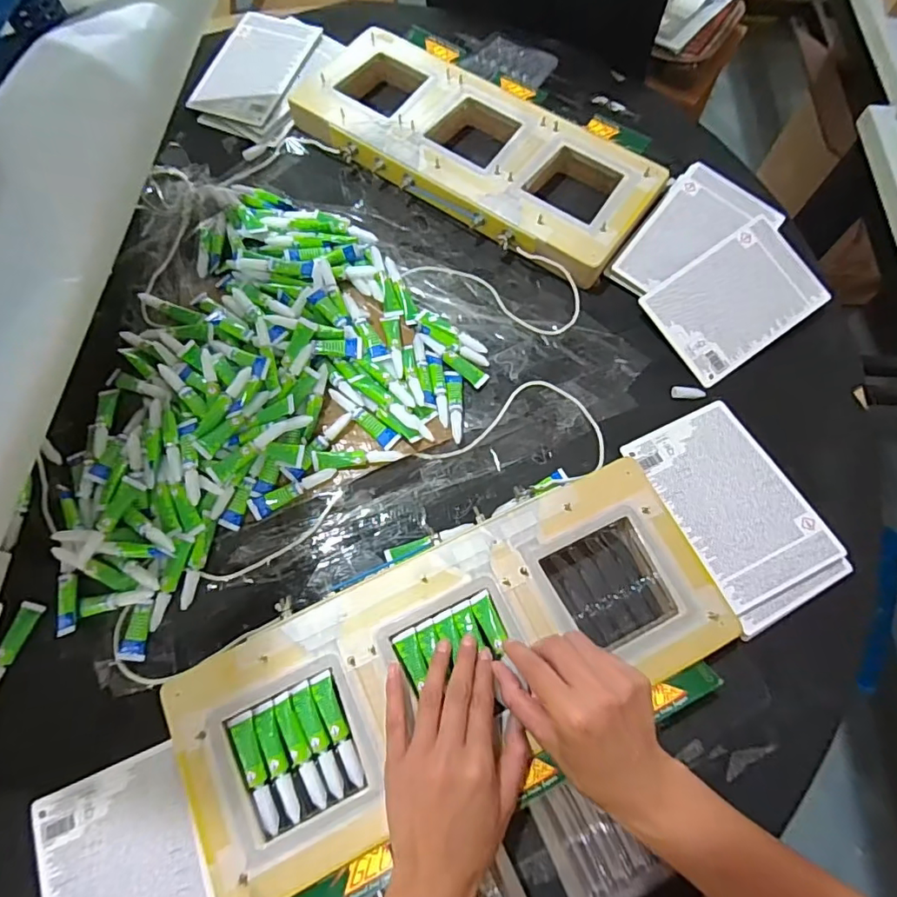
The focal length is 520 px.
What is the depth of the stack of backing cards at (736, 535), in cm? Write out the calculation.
Edge pixels: (677, 419), (801, 606)
True size ≈ 20.3 cm
Apparent size = √((801 - 677)² + (606 - 419)²) = 224 px
Distance from the camera = focal length × true size / apparent size = 520 × 20.3 / 224 = 47.1 cm
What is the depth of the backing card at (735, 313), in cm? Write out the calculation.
Edge pixels: (671, 346), (797, 254)
True size ≈ 16.3 cm
Apparent size = √((797 - 671)² + (346 - 254)²) = 156 px
Distance from the camera = focal length × true size / apparent size = 520 × 16.3 / 156 = 54.3 cm
